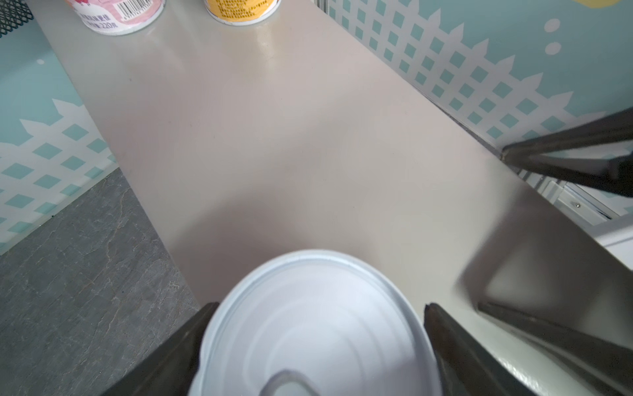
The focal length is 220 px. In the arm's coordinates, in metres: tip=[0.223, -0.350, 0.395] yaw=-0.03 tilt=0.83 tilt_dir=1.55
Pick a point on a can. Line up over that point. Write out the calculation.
Can: pixel (315, 329)
Going straight down, the gripper lands at: (318, 319)
Offset right in the picture ≈ -0.001 m
Offset up in the picture ≈ -0.001 m
Picture right, in the arm's axes = (cos(yaw), sin(yaw)) = (cos(-0.03), sin(-0.03)) = (1.000, -0.030)
Picture up, in the arm's axes = (-sin(yaw), cos(yaw)) = (0.030, 1.000)
Move = offset right × picture right + offset up × picture up = -0.001 × (1.000, -0.030) + (-0.001) × (0.030, 1.000) = (-0.001, -0.001) m
New position = tip + move = (0.223, -0.350) + (-0.001, -0.001) = (0.222, -0.351) m
Distance to move = √((-0.001)² + (-0.001)²) = 0.001 m
Lined up to begin with (within 0.02 m)? 0.001 < 0.02, so yes
